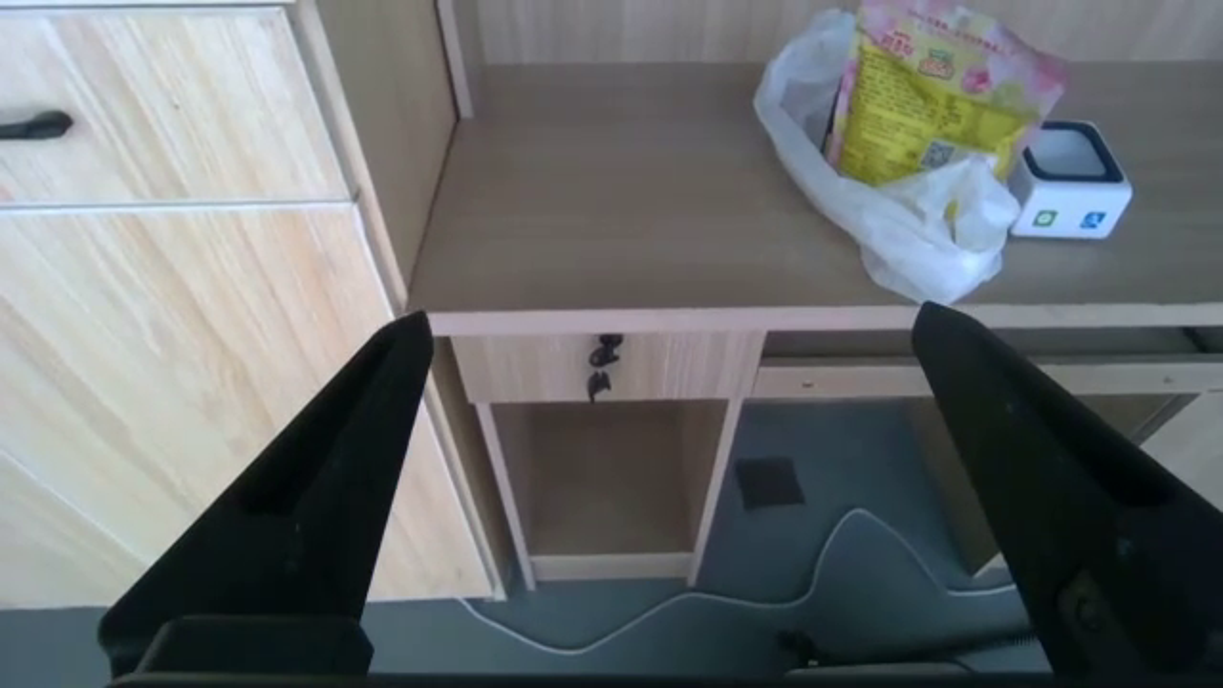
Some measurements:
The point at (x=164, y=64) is 205 millimeters above the table.
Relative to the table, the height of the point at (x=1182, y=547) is 323 millimeters.
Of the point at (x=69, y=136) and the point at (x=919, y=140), the point at (x=919, y=140) is lower.
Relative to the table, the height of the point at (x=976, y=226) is 82 millimeters.
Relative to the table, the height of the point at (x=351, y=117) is 163 millimeters.
